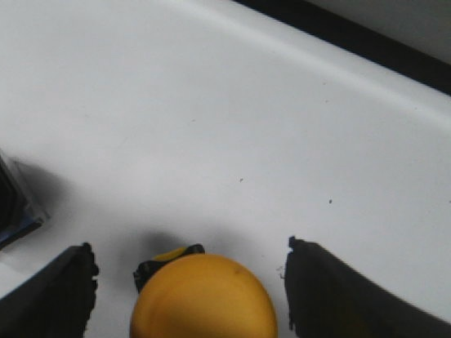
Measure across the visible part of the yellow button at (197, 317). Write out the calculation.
True span ≈ 3.8 cm
Edge pixels: (131, 317), (276, 317)
Apparent span = 276 - 131 = 145 px
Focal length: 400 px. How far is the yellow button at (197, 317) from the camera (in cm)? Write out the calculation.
Depth = focal length * true span / apparent span = 400 * 3.8 / 145 = 10.5 cm
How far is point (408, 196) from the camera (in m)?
0.20
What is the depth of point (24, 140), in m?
0.18
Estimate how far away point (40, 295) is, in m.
0.09
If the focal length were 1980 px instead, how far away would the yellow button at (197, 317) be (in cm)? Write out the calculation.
Depth = focal length * true span / apparent span = 1980 * 3.8 / 145 = 51.9 cm
